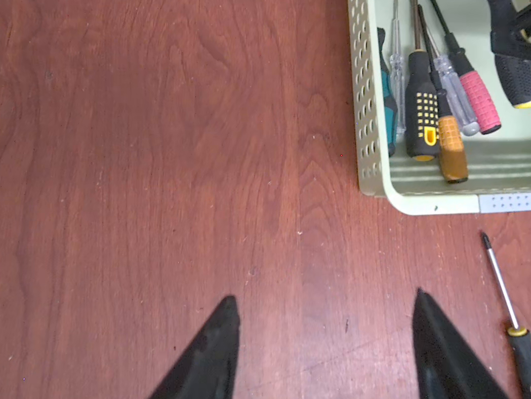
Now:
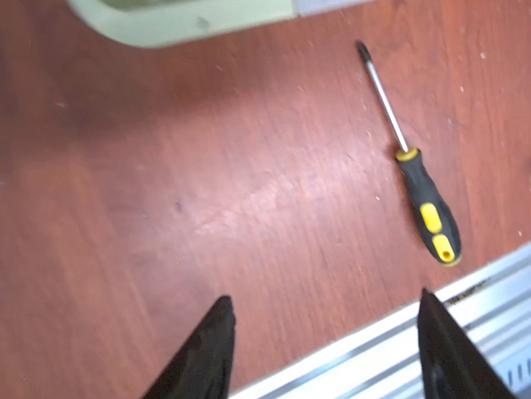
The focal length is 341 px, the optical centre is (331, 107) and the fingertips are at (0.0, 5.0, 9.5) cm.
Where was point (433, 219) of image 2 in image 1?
out of view
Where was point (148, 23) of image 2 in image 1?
[411, 202]
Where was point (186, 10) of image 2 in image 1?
[430, 199]
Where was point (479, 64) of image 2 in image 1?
out of view
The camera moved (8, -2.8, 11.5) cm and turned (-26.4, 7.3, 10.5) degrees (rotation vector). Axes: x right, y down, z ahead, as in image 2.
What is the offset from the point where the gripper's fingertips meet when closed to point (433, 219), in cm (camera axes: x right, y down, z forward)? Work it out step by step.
Match in image 1: out of view, so can't triangulate
Depth: about 22.9 cm
Right of the camera: about 6.8 cm
Down from the camera: about 7.1 cm
Offset = (right, down, depth) - fingertips = (6.8, 7.1, 22.9) - (0.0, 5.0, 9.5) = (6.8, 2.1, 13.4) cm
Would the fingertips close on that exact spot? no
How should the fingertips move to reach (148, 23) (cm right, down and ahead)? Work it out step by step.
Match in image 1: (411, 202)
Lens distortion: small
With the camera's turn undone = (411, 202) rotated by (26.4, -7.3, -10.5) degrees = (366, 30)
Parallax in x = 366 - 148 = 218 px
Pixels from centre = 366 - 331 = 35 px
Depth = (focal length * move right - pixels from centre * move ahead) / parallax = (341 * 8 - 35 * 11.5) / 218 = (2728 - 402.5) / 218 = 2325.5 / 218 = 10.7 cm
Right of the camera = (x - centre x) * depth / focal length = (148 - 331) * 10.7 / 341 = -5.7 cm
Down from the camera = (y - centre y) * depth / focal length = (23 - 107) * 10.7 / 341 = -2.6 cm
Offset = (right, down, depth) - fingertips = (-5.7, -2.6, 10.7) - (0.0, 5.0, 9.5) = (-5.7, -7.6, 1.2) cm
Would the fingertips close on that exact spot? no
